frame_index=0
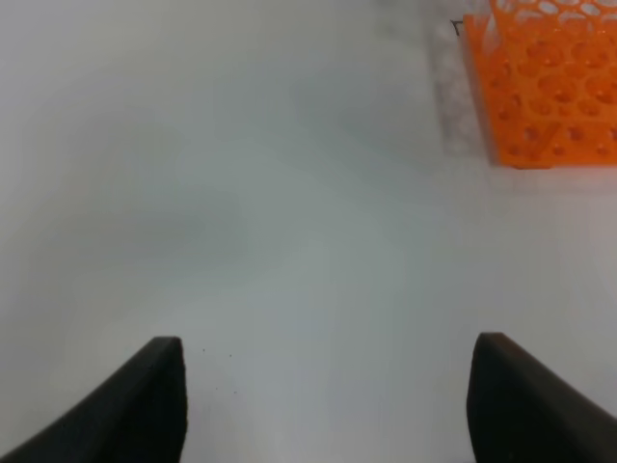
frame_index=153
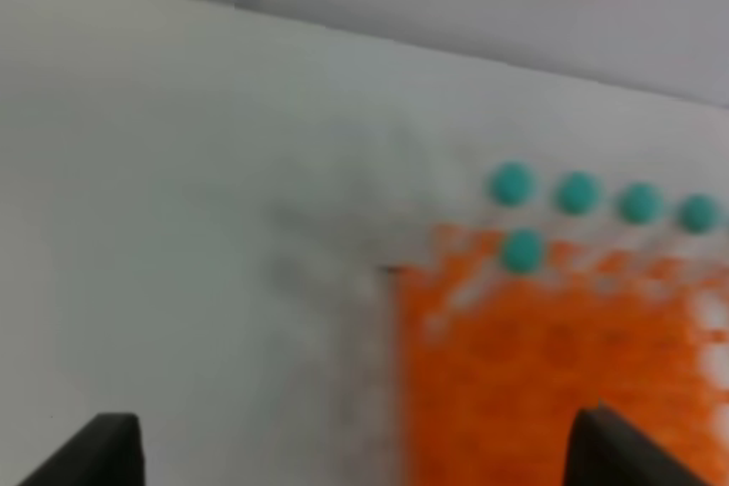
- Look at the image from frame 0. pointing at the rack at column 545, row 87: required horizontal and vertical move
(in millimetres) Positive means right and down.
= 172, -4
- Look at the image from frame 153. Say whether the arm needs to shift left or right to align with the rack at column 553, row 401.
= right
